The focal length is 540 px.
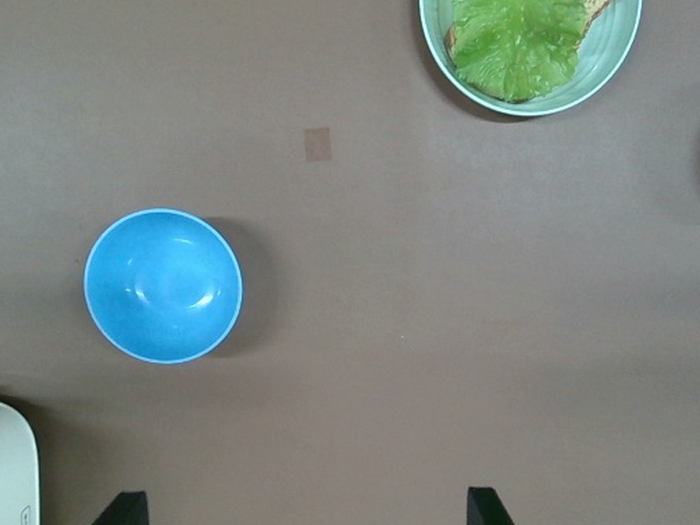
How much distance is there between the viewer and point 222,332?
46.7 centimetres

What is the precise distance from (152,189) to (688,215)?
520 mm

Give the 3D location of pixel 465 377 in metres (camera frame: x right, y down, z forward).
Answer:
(0.117, 0.116, 0.536)

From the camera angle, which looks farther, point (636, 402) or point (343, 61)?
point (636, 402)

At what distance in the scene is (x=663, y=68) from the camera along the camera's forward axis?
52.0 centimetres

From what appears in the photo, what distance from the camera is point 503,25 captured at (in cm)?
47.6

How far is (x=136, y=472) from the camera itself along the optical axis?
53.0cm

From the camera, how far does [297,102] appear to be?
0.506m

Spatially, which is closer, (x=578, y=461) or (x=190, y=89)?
(x=190, y=89)

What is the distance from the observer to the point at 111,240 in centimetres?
46.2

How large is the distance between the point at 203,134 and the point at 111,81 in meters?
0.094

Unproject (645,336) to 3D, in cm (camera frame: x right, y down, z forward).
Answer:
(29.9, 7.6, 54.2)

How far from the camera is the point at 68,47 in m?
0.492

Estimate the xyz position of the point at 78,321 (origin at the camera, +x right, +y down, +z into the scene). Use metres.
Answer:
(-0.263, 0.057, 0.514)

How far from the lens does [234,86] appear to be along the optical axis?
1.646ft

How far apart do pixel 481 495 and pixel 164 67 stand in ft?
1.564

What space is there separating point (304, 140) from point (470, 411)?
313 millimetres

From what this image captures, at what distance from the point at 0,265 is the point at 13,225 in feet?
0.134

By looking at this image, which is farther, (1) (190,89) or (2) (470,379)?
(2) (470,379)

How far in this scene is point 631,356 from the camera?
1.781 feet

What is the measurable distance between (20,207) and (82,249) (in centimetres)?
6.8
